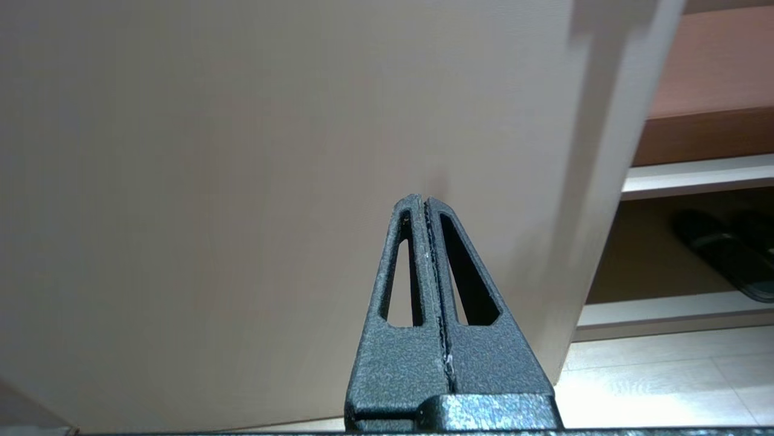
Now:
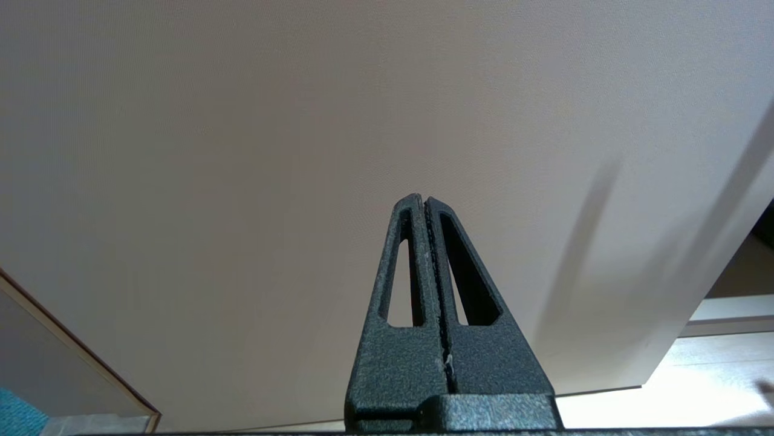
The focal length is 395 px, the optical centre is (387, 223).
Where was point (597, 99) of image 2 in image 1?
[405, 112]
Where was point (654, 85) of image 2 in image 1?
[457, 99]
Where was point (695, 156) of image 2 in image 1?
[522, 165]
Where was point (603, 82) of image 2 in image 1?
[406, 96]
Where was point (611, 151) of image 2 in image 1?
[437, 161]
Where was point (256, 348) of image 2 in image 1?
[154, 353]
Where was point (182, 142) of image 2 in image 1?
[21, 158]
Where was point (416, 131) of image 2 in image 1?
[241, 145]
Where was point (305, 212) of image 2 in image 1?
[160, 222]
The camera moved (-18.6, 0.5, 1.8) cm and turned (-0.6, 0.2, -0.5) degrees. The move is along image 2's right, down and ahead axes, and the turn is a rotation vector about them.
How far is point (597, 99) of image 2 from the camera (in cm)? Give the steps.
Match in image 1: (405, 112)
Lens distortion: small
Corrected for the turn = (405, 112) rotated by (0.6, -0.2, 0.5) degrees = (405, 108)
Disparity in x = 405 - 597 = -192 px
Pixels from centre = 405 - 387 = 18 px
Depth = (focal length * move right - pixels from centre * move ahead) / disparity = (395 * (-18.6) - 18 * 1.8) / (-192) = (-7347 - 32.4) / (-192) = -7379.4 / (-192) = 38.4 cm
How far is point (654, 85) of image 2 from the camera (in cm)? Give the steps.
Match in image 1: (457, 99)
Lens distortion: small
Corrected for the turn = (457, 99) rotated by (0.6, -0.2, 0.5) degrees = (457, 95)
Disparity in x = 457 - 654 = -197 px
Pixels from centre = 457 - 387 = 70 px
Depth = (focal length * move right - pixels from centre * move ahead) / disparity = (395 * (-18.6) - 70 * 1.8) / (-197) = (-7347 - 126) / (-197) = -7473 / (-197) = 37.9 cm
